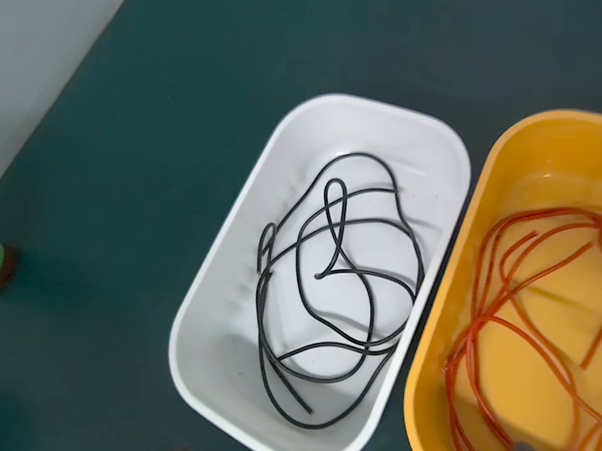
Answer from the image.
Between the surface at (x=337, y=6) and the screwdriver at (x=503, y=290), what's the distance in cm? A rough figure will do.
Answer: No screwdriver in view.
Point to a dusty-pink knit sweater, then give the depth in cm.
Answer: Not in view.
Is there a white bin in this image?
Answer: Yes.
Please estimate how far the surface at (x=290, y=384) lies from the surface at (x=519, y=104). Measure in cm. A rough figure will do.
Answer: Approximately 30 cm.
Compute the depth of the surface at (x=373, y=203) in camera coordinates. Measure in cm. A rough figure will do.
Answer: Approximately 38 cm.
